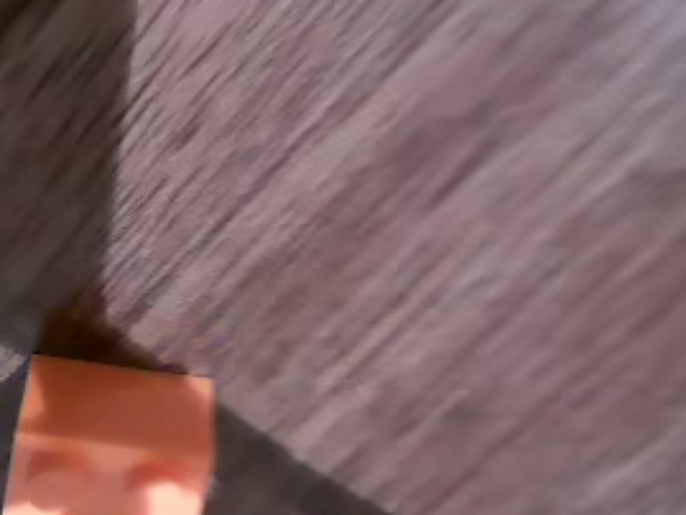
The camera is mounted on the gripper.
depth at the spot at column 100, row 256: 8.0 cm
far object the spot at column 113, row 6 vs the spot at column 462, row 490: the spot at column 462, row 490
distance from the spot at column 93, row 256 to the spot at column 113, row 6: 2.3 cm
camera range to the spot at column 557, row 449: 10.1 cm
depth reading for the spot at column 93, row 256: 8.0 cm
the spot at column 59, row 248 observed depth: 7.9 cm
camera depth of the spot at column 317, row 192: 8.1 cm
